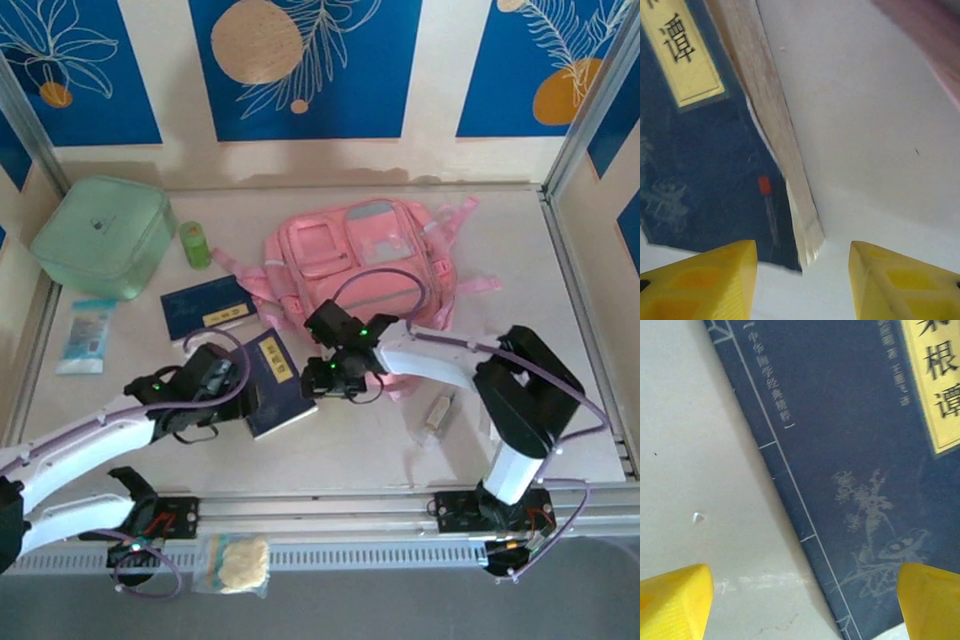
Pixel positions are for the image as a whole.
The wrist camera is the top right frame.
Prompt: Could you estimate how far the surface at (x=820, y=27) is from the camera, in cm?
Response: Its depth is about 9.4 centimetres.

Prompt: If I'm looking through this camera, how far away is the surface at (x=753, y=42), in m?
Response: Somewhere near 0.100 metres.

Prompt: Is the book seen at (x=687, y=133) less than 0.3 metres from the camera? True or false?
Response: True

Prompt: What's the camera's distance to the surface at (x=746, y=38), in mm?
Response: Somewhere near 98 millimetres.

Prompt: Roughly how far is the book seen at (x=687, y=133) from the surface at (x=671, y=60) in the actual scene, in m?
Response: Looks like 0.032 metres.

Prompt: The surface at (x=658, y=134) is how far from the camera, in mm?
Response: I'd estimate 129 millimetres.

